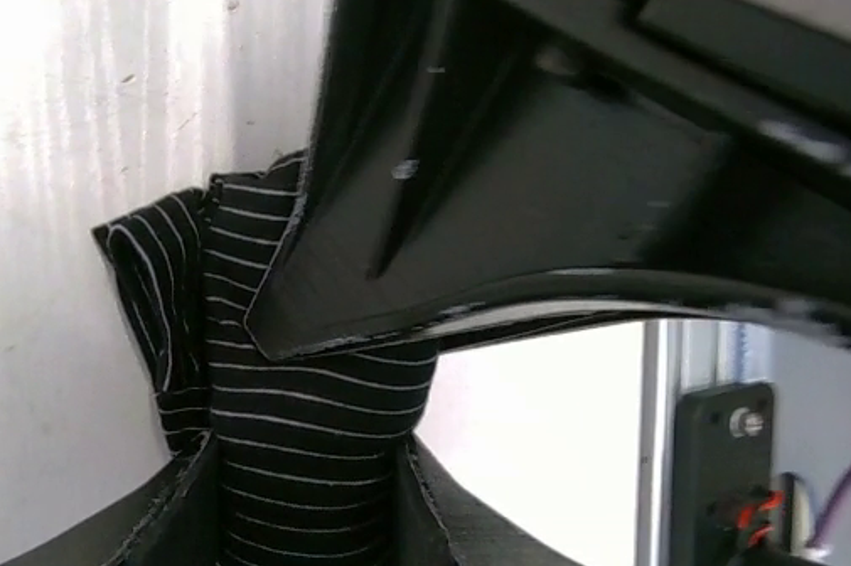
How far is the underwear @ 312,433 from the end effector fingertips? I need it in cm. 1.9 centimeters
